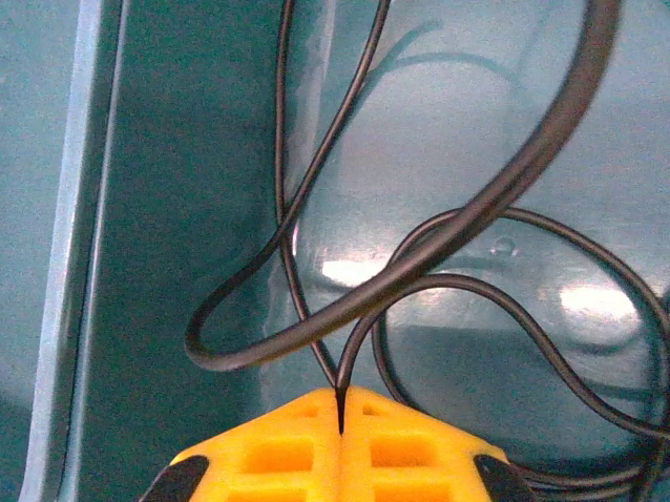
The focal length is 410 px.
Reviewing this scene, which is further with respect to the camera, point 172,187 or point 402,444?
point 172,187

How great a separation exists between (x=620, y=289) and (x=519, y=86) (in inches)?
2.41

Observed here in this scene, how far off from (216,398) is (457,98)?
0.115 metres

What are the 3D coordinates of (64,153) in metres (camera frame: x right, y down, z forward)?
(-0.052, -0.019, 0.080)

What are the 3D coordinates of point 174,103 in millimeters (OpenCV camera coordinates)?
(-37, -34, 95)

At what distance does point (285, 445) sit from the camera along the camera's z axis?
7.1 cm

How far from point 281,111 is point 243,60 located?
20mm

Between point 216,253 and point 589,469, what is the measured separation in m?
0.118

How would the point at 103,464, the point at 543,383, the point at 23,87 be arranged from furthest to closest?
the point at 23,87 → the point at 543,383 → the point at 103,464

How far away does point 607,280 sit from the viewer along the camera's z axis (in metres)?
0.108

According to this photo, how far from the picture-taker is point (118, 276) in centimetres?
8.9

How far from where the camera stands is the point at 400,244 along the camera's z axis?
0.126 meters

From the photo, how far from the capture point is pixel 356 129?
130 mm

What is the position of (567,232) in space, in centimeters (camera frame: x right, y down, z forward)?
(6.1, -0.5, 10.8)

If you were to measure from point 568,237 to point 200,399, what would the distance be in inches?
4.39

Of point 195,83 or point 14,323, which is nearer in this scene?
point 195,83

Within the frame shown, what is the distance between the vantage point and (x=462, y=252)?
0.395 feet

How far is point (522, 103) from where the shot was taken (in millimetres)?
115

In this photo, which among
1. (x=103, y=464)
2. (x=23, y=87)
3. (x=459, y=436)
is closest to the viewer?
(x=459, y=436)

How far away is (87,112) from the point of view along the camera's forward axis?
0.257 feet

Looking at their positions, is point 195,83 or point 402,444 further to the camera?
point 195,83

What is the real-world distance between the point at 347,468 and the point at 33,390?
179mm

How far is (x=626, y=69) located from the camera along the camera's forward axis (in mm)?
106
